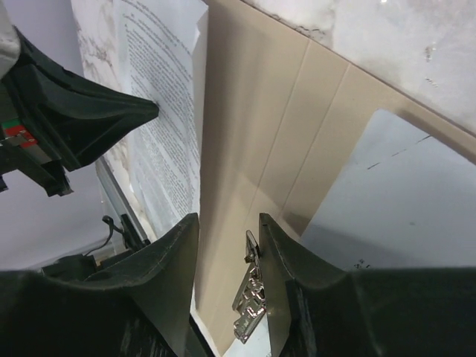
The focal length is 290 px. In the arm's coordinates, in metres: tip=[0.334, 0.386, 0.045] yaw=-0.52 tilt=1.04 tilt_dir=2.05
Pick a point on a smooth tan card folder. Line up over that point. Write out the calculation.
Smooth tan card folder: at (253, 149)
Spot straight below the gripper: (268, 204)
Offset right in the picture ≈ -0.013 m
Offset up in the picture ≈ 0.029 m
Picture right, in the arm's axes = (cos(yaw), sin(yaw)) = (cos(-0.52), sin(-0.52)) = (0.868, -0.497)
Picture up, in the arm's axes = (-sin(yaw), cos(yaw)) = (0.497, 0.868)
Move = offset right × picture right + offset up × picture up = -0.013 × (0.868, -0.497) + 0.029 × (0.497, 0.868) = (0.003, 0.032) m
Goal = tip + move = (0.334, 0.386) + (0.003, 0.032) = (0.337, 0.418) m
Length of the move = √(0.003² + 0.032²) = 0.032 m
Lined up to begin with (within 0.02 m)? 0.032 ≥ 0.02, so no
